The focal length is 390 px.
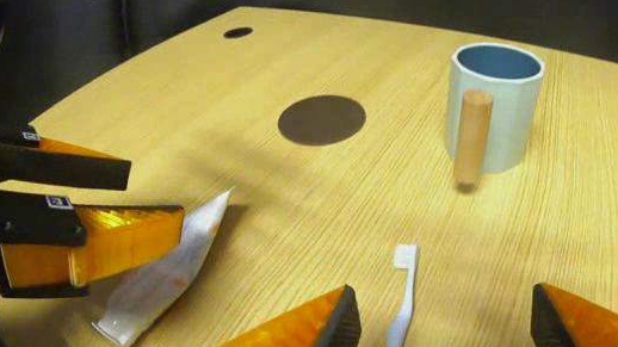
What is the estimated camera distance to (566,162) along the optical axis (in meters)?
0.29

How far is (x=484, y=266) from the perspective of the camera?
0.783 feet

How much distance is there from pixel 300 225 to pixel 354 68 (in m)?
0.28

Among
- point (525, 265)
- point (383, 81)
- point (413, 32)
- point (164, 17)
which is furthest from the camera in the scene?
point (164, 17)

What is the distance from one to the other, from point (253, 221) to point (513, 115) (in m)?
0.23

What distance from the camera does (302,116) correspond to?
0.42 meters

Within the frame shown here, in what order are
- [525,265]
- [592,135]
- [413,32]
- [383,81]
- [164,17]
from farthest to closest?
[164,17] → [413,32] → [383,81] → [592,135] → [525,265]

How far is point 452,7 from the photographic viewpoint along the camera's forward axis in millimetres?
517

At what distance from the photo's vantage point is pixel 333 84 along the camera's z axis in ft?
1.51

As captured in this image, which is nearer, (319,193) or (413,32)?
(319,193)

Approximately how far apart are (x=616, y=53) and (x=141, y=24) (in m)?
0.94

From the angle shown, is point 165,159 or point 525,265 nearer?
point 525,265

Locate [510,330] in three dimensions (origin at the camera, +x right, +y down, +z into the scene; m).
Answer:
(0.115, 0.118, 0.197)

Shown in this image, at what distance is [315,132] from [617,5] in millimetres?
459

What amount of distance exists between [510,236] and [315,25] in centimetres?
53.3

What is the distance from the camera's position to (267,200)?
1.074ft

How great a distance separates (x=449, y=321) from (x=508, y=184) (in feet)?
0.50

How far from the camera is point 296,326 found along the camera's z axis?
127mm

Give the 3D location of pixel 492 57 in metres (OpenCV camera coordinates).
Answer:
(0.157, -0.116, 0.292)

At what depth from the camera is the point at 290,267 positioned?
0.27 meters

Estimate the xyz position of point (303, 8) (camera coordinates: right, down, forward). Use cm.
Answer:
(-3.0, -36.2, 69.7)

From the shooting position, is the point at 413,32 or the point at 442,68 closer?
the point at 442,68

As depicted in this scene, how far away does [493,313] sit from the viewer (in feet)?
0.69
